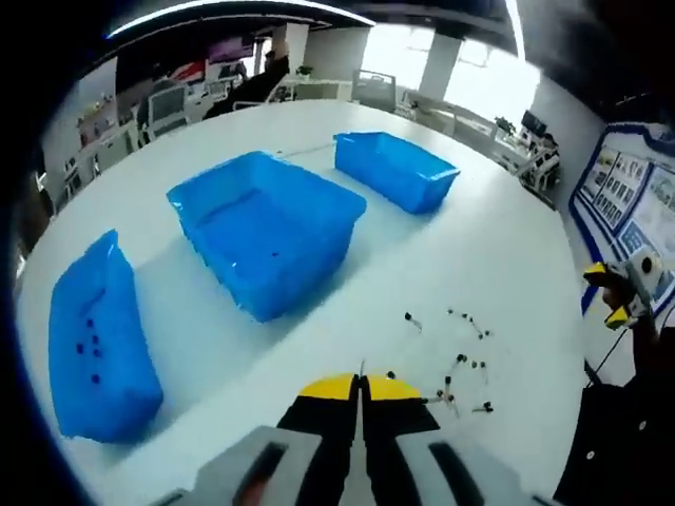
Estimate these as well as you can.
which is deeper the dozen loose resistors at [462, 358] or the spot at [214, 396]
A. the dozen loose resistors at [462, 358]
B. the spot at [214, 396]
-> A. the dozen loose resistors at [462, 358]
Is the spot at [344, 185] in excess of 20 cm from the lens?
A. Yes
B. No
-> A. Yes
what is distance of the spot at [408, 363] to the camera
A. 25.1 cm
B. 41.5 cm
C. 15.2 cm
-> C. 15.2 cm
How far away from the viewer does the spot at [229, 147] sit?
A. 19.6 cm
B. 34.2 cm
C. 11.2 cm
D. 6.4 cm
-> B. 34.2 cm
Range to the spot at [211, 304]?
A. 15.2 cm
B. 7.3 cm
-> A. 15.2 cm
